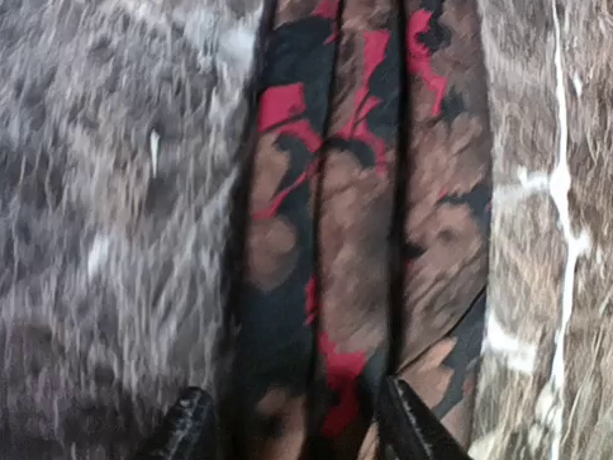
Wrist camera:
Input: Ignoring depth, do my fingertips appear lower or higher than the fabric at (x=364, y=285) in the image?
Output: In the image, the fingertips appear lower than the fabric at (x=364, y=285).
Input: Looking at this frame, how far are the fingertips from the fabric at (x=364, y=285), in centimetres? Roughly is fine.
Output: Around 3 centimetres, I'd say.
